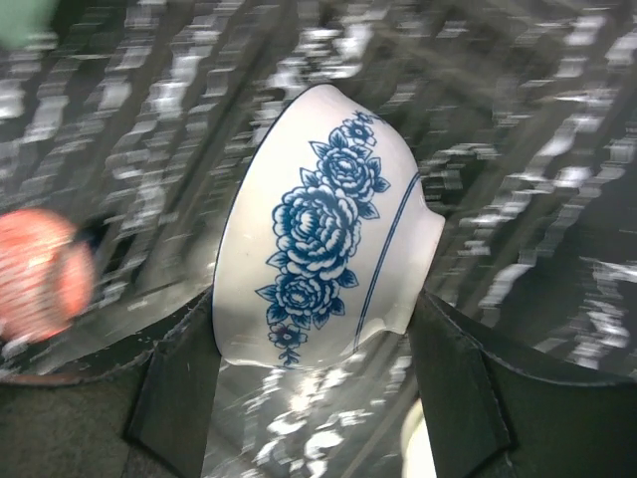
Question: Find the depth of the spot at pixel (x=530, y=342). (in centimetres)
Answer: Roughly 34 cm

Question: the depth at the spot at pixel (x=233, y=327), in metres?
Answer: Roughly 0.12 m

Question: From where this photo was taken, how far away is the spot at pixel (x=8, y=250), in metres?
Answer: Roughly 0.37 m

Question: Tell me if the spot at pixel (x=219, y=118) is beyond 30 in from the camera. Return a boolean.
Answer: False

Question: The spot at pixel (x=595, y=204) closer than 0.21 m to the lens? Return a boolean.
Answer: False

